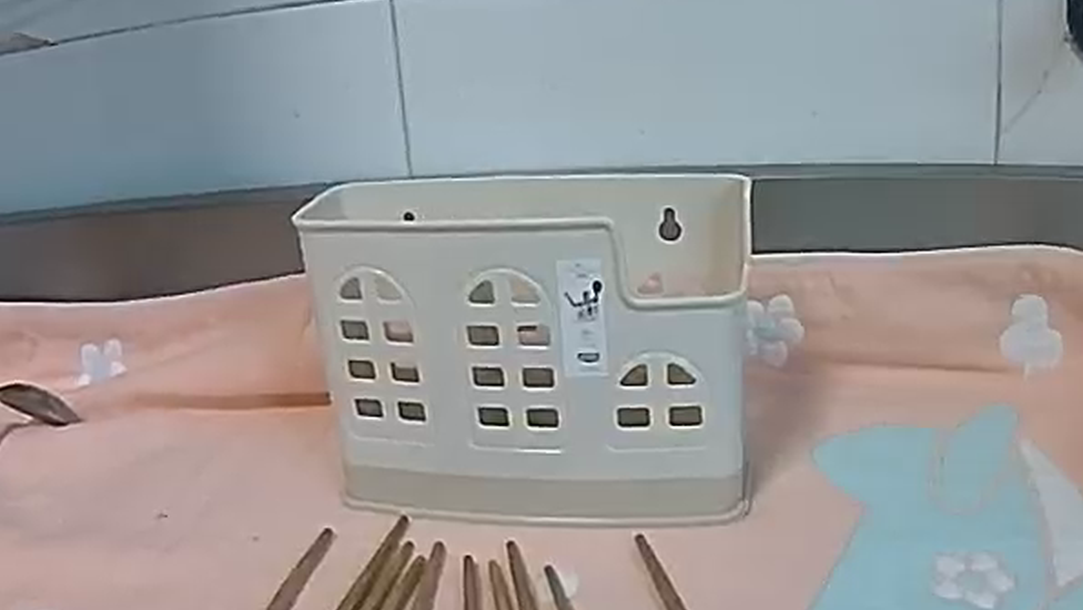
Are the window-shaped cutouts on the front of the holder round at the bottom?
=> No, they're rounded at the top
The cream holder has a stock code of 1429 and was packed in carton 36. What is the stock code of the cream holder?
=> The stock code of the cream holder is 1429.
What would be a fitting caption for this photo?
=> Cream plastic holder and wooden sticks
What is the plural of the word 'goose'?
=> Geese
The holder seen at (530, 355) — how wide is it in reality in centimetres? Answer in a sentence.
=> The real width of the holder seen at (530, 355) is roughly 19.1 centimeters.
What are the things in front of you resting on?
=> They are resting on a pink cloth with white flowers and a light blue shape.
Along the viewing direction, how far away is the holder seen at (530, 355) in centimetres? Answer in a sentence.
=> The holder seen at (530, 355) sits 47.2 centimeters from the camera.
